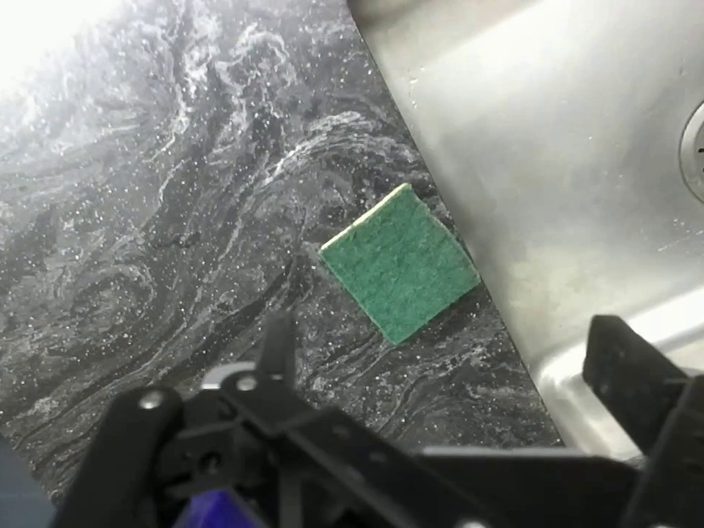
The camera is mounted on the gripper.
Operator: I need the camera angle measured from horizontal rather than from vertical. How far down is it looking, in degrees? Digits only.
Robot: 76
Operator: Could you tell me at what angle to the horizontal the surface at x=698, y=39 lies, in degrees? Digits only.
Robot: 6
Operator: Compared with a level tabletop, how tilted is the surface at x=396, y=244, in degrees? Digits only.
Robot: 7
